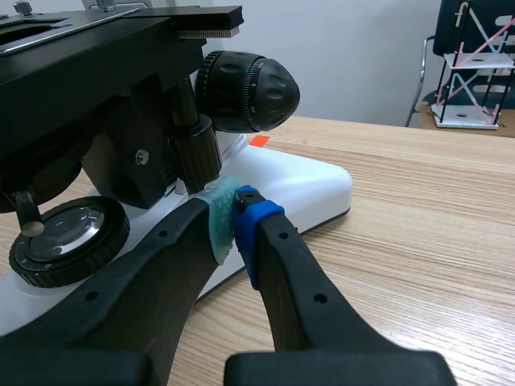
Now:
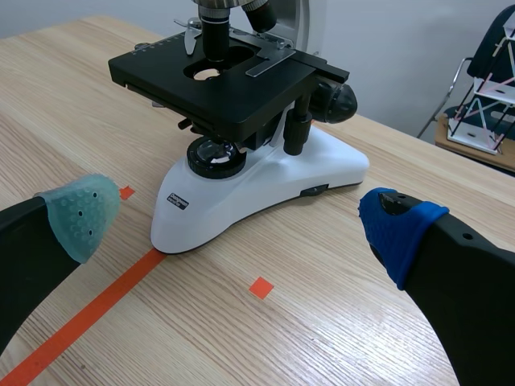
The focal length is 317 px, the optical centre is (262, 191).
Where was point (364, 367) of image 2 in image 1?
out of view
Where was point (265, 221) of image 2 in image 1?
[204, 321]
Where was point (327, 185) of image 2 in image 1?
[295, 230]
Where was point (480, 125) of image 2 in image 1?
[469, 103]
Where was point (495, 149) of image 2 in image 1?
[494, 123]
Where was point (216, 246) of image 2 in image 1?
out of view
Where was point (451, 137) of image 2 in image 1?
[440, 123]
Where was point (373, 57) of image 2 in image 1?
[330, 66]
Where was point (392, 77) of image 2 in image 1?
[356, 81]
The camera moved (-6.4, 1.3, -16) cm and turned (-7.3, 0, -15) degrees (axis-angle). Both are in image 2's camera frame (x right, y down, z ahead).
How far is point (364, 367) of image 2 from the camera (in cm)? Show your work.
Same point in image 1: out of view, so can't triangulate
Estimated depth ≈ 28.6 cm
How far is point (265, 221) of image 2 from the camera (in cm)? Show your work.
Same point in image 1: (204, 321)
Lens distortion: small
Corrected for the turn = (204, 321) rotated by (7.3, 0, 15) degrees = (181, 258)
Parallax in x = 181 − 265 = -84 px
Pixels from centre = 181 − 262 = -81 px
Depth = (focal length × move right − pixels from centre × move ahead) ÷ parallax = (317 × (-6.4) − (-81) × (-16)) ÷ (-84) = (-2028.8 − 1296) ÷ (-84) = -3324.8 ÷ (-84) = 39.6 cm
